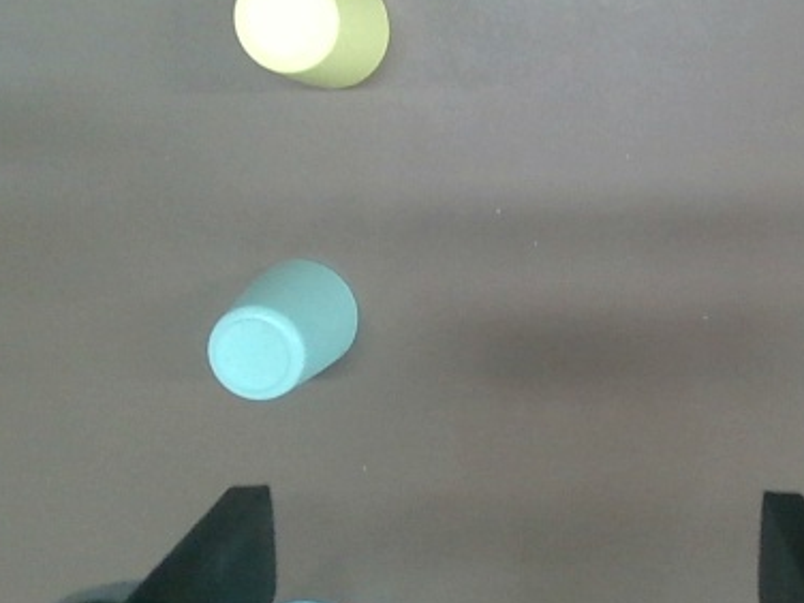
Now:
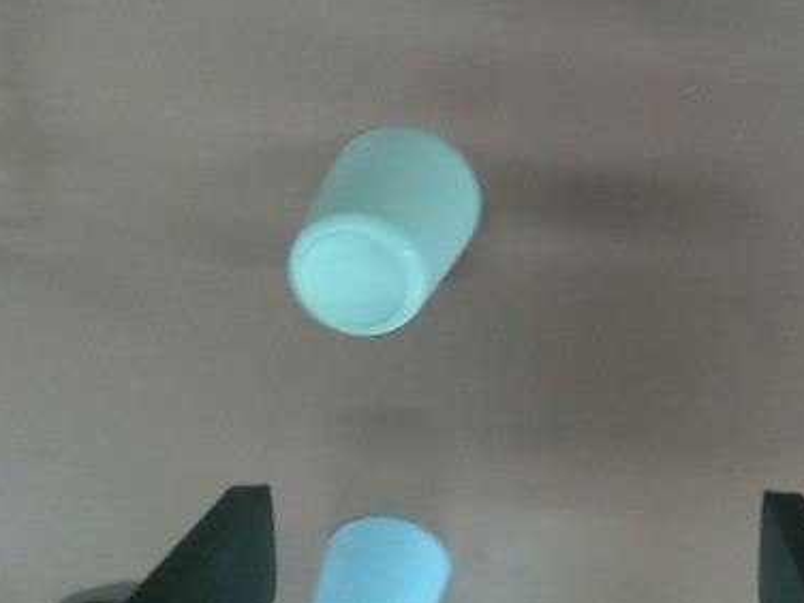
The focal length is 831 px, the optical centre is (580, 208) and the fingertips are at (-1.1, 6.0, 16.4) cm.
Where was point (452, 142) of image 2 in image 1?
[335, 270]
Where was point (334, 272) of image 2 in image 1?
[239, 349]
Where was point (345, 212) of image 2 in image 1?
[249, 305]
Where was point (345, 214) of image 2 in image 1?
[249, 307]
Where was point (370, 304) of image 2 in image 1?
[265, 373]
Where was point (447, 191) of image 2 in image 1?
[330, 301]
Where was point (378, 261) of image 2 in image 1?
[272, 341]
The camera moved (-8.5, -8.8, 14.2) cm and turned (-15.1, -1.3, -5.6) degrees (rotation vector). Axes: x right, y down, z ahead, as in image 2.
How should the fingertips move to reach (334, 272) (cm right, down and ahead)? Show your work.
Same point in image 1: (239, 349)
Lens distortion: small
Corrected for the turn = (239, 349) rotated by (15.1, 1.3, 5.6) degrees = (261, 96)
Parallax in y = 96 − 272 = -176 px
Pixels from centre = 96 − 208 = -112 px
Depth = (focal length × move down − pixels from centre × move ahead) ÷ parallax = (831 × (-8.8) − (-112) × 14.2) ÷ (-176) = (-7312.8 − (-1590.4)) ÷ (-176) = -5722.4 ÷ (-176) = 32.5 cm
Right of the camera = (x − centre x) × depth ÷ focal length = (334 − 580) × 32.5 ÷ 831 = -9.6 cm
Down from the camera = (y − centre y) × depth ÷ focal length = (272 − 208) × 32.5 ÷ 831 = 2.5 cm
From the fingertips = (right, down, depth) − fingertips = (-9.6, 2.5, 32.5) − (-1.1, 6.0, 16.4) = (-8.5, -3.5, 16.1) cm
Between the fingers? no
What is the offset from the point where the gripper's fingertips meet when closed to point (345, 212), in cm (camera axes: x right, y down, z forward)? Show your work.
Same point in image 1: (249, 305)
Lens distortion: small
Corrected for the turn = (249, 305) rotated by (15.1, 1.3, 5.6) degrees = (271, 53)
Parallax in y = 53 − 212 = -159 px
Pixels from centre = 53 − 208 = -155 px
Depth = (focal length × move down − pixels from centre × move ahead) ÷ parallax = (831 × (-8.8) − (-155) × 14.2) ÷ (-159) = (-7312.8 − (-2201)) ÷ (-159) = -5111.8 ÷ (-159) = 32.1 cm
Right of the camera = (x − centre x) × depth ÷ focal length = (345 − 580) × 32.1 ÷ 831 = -9.1 cm
Down from the camera = (y − centre y) × depth ÷ focal length = (212 − 208) × 32.1 ÷ 831 = 0.2 cm
From the fingertips = (right, down, depth) − fingertips = (-9.1, 0.2, 32.1) − (-1.1, 6.0, 16.4) = (-8.0, -5.8, 15.7) cm
Between the fingers? no
